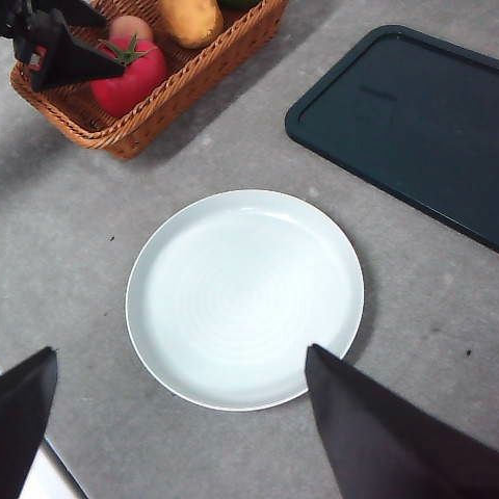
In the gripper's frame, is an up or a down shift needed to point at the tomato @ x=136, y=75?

Up.

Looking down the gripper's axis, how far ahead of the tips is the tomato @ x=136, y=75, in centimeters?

About 39.5 cm.

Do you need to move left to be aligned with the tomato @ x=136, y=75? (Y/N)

Y

